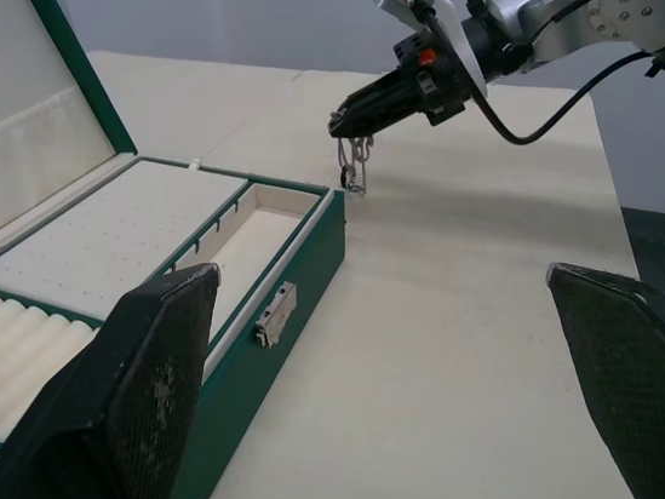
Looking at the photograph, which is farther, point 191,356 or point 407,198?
point 407,198

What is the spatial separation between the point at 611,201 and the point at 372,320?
251 millimetres

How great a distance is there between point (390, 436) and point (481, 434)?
4.5cm

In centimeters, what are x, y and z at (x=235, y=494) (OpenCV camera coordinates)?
(-4.3, 11.0, 21.7)

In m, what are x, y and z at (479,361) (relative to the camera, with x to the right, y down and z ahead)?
(0.084, 0.064, 0.273)

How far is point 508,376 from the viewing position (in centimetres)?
26.4

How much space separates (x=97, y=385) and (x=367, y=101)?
32.1 centimetres

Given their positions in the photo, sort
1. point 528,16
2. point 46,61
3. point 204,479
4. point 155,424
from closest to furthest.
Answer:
point 155,424 → point 204,479 → point 528,16 → point 46,61

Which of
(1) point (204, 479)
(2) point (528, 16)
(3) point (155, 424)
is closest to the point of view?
(3) point (155, 424)

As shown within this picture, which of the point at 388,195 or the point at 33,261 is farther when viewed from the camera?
the point at 388,195

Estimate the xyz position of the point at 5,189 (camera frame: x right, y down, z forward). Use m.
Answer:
(-0.224, -0.041, 0.326)

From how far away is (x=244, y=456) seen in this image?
23.1 cm

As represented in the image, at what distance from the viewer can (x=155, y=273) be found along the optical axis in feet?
0.84

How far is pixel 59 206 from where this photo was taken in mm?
309

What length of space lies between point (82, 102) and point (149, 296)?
1.192 feet

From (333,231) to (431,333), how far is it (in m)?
0.09

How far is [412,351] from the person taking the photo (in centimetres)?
28.1

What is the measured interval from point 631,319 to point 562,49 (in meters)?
0.30

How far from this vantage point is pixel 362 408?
0.25m

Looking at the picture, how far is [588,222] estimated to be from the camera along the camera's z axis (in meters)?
0.38

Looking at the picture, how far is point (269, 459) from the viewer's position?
23.0 centimetres

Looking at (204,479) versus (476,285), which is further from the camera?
(476,285)

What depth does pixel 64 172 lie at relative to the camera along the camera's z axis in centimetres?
36.1
